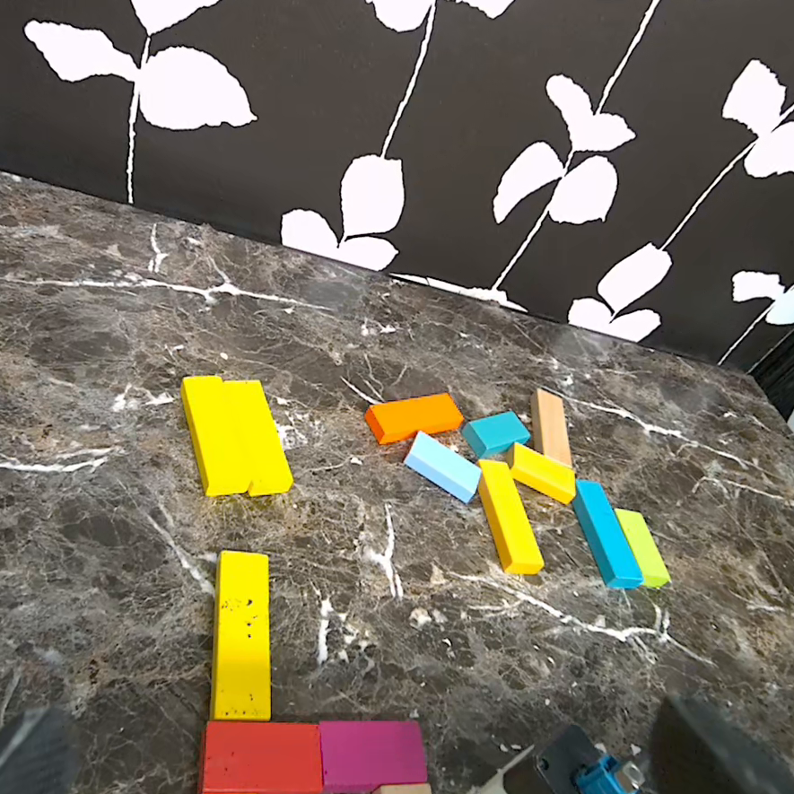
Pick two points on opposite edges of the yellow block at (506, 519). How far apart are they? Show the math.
Real span ≈ 9.4 cm
Edges: (485, 459), (526, 574)
Span in the image = √((526 − 485)² + (574 − 459)²) = 122 px
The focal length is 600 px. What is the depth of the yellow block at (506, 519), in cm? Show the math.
Distance = focal length × real span ÷ span in the image = 600 × 9.4 ÷ 122 = 46.2 cm
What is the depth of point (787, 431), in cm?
79.3
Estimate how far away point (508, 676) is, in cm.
39.8
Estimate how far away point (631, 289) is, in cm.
78.1
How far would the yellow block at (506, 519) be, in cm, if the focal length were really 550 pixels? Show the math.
Distance = focal length × real span ÷ span in the image = 550 × 9.4 ÷ 122 = 42.4 cm
